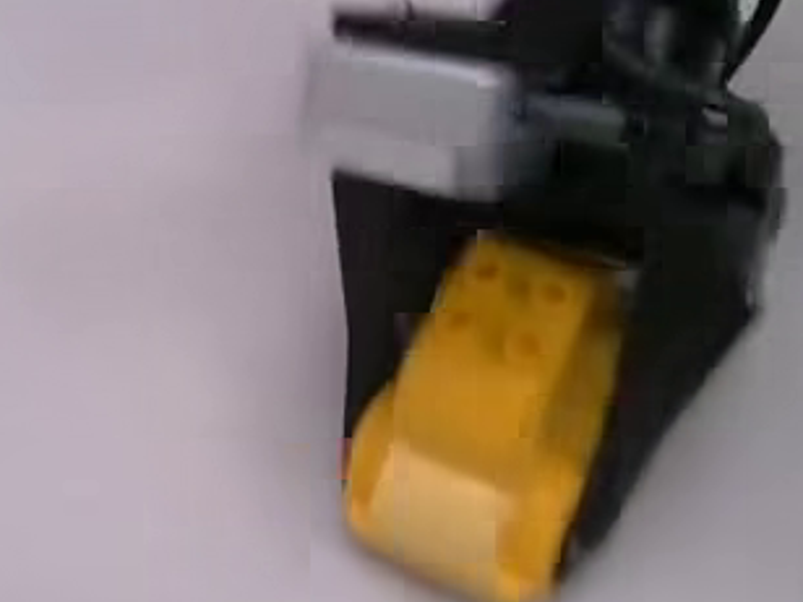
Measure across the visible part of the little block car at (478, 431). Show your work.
Actual size ≈ 8.5 cm
Opposite edges: (431, 581), (536, 248)
Apparent size = √((536 − 431)² + (581 − 248)²) = 349 px
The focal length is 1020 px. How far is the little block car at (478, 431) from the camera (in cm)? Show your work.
Distance = focal length × actual size ÷ apparent size = 1020 × 8.5 ÷ 349 = 24.8 cm
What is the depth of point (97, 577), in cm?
26.5
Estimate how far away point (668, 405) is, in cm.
24.3
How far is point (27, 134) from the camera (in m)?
0.383
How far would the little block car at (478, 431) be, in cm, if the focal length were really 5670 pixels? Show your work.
Distance = focal length × actual size ÷ apparent size = 5670 × 8.5 ÷ 349 = 138.1 cm
